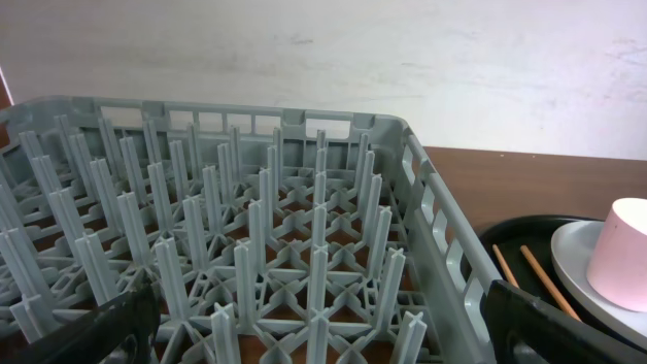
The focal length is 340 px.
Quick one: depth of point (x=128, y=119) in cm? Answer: 46.6cm
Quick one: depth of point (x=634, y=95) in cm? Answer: 58.1cm
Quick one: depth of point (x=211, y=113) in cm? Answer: 45.7cm
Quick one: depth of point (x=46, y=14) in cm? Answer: 53.3cm
